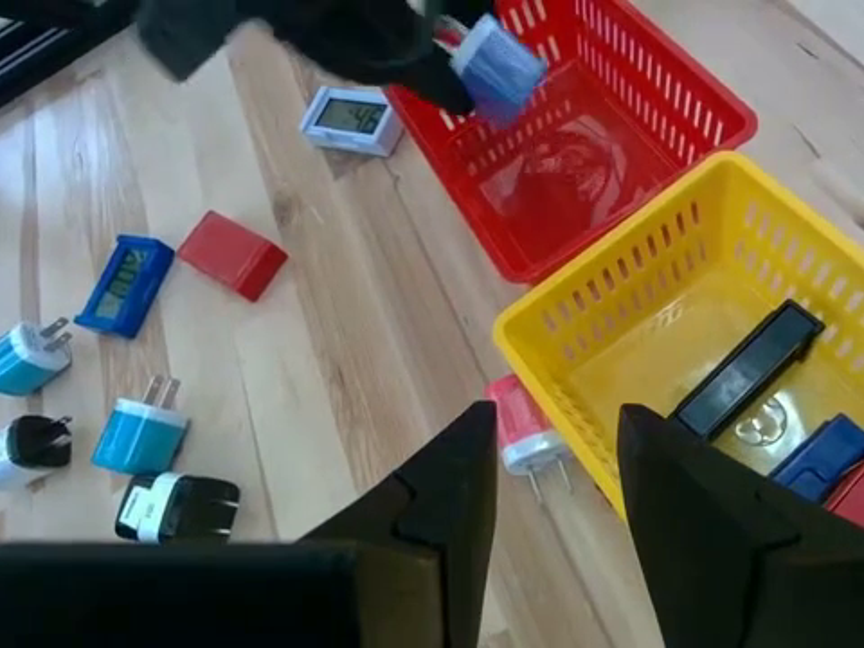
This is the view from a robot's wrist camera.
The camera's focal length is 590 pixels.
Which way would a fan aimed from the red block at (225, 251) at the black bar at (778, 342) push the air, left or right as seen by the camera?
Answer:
Right
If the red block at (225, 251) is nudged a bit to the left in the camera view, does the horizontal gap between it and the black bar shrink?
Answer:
No
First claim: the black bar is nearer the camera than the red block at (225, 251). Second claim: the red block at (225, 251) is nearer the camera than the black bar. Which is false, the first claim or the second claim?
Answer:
The second claim
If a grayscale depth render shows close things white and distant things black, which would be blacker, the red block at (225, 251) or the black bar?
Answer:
The red block
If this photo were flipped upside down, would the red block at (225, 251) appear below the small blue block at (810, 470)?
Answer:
Yes
